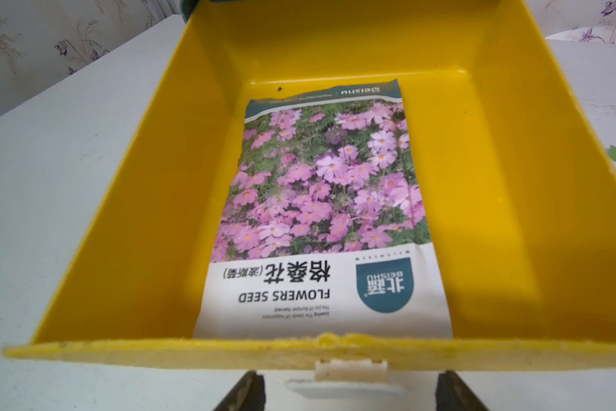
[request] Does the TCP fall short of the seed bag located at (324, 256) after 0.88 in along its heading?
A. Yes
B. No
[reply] A.
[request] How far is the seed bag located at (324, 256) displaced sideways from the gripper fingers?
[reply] Left by 10 mm
